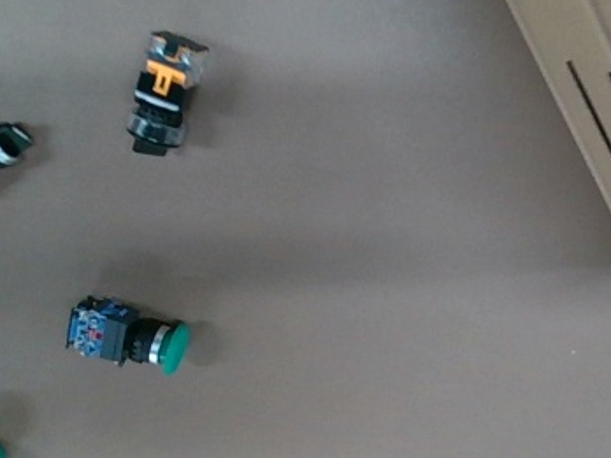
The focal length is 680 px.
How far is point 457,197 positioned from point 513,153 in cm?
4.8

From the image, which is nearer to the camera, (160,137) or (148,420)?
(160,137)

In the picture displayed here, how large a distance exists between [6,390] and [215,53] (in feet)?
1.008

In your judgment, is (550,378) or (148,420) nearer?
(550,378)

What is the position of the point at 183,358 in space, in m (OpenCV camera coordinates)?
(-0.091, 0.099, 0.522)

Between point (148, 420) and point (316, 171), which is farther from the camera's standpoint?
point (148, 420)

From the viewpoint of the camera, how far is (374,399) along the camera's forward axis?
1.693 feet

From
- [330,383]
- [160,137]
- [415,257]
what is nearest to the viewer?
[160,137]

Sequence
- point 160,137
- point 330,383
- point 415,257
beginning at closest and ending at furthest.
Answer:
point 160,137, point 415,257, point 330,383

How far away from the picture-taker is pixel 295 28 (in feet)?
1.476

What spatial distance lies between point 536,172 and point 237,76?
21.0cm

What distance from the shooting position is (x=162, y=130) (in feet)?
1.473

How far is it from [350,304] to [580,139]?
0.648 feet

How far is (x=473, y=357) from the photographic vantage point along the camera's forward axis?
0.498 metres

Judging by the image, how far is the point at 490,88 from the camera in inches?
17.54

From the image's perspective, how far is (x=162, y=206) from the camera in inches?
19.33

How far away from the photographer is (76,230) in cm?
50.3

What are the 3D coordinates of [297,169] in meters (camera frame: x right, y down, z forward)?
(-0.004, -0.040, 0.474)

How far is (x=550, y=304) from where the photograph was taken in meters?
0.481

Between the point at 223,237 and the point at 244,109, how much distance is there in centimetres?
9.1

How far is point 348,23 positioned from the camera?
17.52 inches

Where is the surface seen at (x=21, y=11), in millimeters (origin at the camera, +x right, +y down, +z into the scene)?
(-178, -137, 465)

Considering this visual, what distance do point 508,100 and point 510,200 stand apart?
0.068 meters
